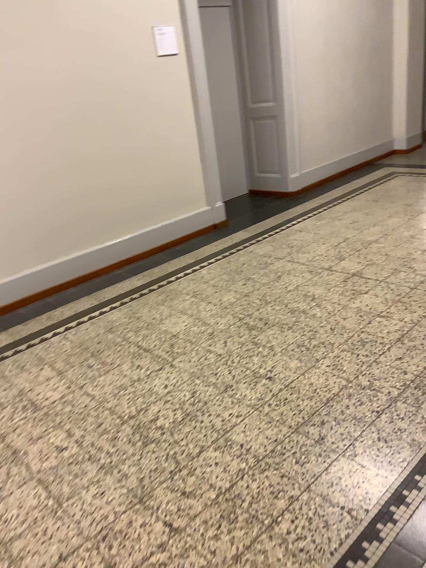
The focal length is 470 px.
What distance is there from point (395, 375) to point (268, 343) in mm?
648

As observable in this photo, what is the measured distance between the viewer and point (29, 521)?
1.61 meters

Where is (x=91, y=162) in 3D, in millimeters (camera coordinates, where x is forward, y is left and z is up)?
(3572, 916, 876)

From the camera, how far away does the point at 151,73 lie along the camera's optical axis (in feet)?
12.4

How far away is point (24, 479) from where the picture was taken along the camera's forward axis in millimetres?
1788

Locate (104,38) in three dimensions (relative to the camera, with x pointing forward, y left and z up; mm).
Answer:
(3443, 786, 1751)

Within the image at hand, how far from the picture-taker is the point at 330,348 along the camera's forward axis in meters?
2.36

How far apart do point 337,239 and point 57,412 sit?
2.53 meters

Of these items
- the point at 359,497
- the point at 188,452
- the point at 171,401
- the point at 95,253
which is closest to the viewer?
the point at 359,497

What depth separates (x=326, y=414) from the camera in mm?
1911

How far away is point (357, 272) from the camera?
3.14m

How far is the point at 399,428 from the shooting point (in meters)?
1.79

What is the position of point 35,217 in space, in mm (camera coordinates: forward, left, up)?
(3361, 1257, 430)

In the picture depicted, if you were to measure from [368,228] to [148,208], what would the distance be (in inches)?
73.0

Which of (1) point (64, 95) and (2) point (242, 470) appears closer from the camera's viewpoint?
(2) point (242, 470)

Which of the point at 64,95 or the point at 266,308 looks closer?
the point at 266,308

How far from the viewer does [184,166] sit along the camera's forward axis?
13.9 ft

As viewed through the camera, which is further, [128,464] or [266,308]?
[266,308]

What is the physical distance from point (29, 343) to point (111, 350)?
1.86ft

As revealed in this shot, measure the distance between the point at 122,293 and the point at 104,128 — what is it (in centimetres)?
128

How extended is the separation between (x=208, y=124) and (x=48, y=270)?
1.96 metres

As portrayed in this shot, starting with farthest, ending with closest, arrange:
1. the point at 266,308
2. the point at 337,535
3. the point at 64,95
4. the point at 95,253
the point at 95,253, the point at 64,95, the point at 266,308, the point at 337,535

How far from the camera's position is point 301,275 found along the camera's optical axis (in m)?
3.22
